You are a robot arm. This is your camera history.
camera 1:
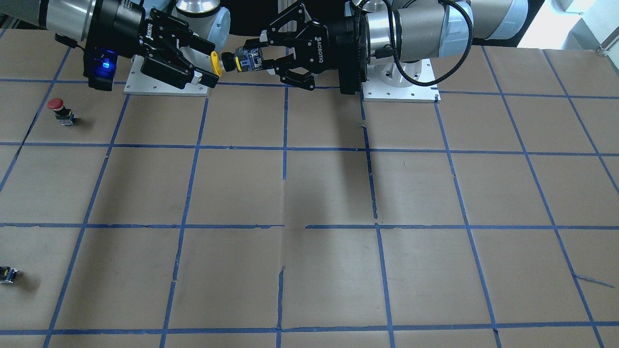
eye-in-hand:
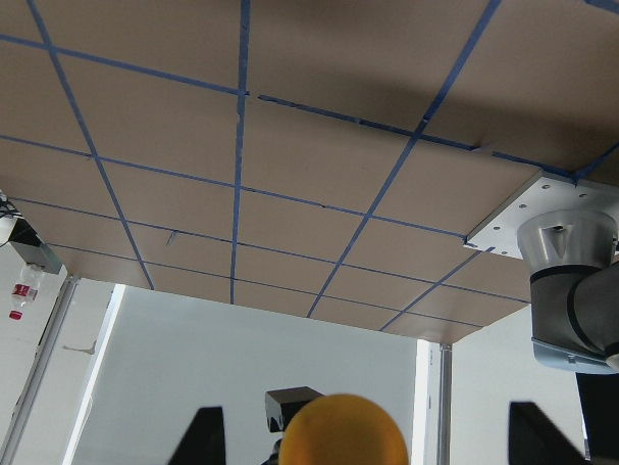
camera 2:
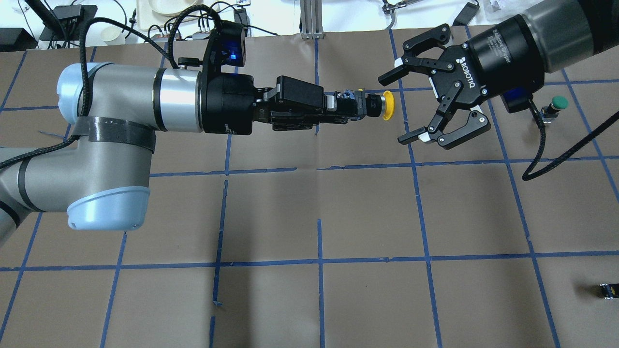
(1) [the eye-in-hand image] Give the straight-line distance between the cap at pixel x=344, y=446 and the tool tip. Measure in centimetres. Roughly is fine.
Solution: 2 cm
